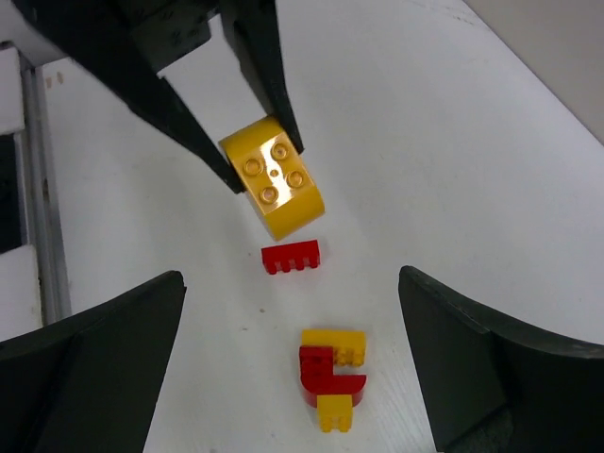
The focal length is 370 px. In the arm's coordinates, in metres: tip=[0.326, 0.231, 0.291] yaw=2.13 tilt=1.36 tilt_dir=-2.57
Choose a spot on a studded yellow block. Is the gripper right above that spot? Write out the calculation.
Studded yellow block: pixel (265, 159)
Where the gripper would land: (307, 360)
Offset right in the image ≈ -0.015 m
Offset up in the image ≈ 0.067 m
Image right, in the arm's axes = (cos(yaw), sin(yaw)) = (cos(2.13), sin(2.13)) = (-0.531, 0.848)
Image up, in the arm's axes = (-sin(yaw), cos(yaw)) = (-0.848, -0.531)
Move = offset right * image right + offset up * image up = -0.015 * (-0.531, 0.848) + 0.067 * (-0.848, -0.531) = (-0.049, -0.048) m
Goal = tip + move = (0.326, 0.231) + (-0.049, -0.048) = (0.277, 0.183) m
Length of the move = sqrt((-0.049)^2 + (-0.048)^2) = 0.069 m
Lined up (within 0.02 m)? 0.069 >= 0.02, so no
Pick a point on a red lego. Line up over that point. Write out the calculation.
Red lego: pixel (298, 255)
Where the gripper would land: (307, 360)
Offset right in the image ≈ -0.009 m
Offset up in the image ≈ 0.114 m
Image right, in the arm's axes = (cos(yaw), sin(yaw)) = (cos(2.13), sin(2.13)) = (-0.531, 0.848)
Image up, in the arm's axes = (-sin(yaw), cos(yaw)) = (-0.848, -0.531)
Move = offset right * image right + offset up * image up = -0.009 * (-0.531, 0.848) + 0.114 * (-0.848, -0.531) = (-0.092, -0.068) m
Goal = tip + move = (0.326, 0.231) + (-0.092, -0.068) = (0.234, 0.163) m
Length of the move = sqrt((-0.092)^2 + (-0.068)^2) = 0.114 m
Lined up already (within 0.02 m)? 0.114 >= 0.02, so no
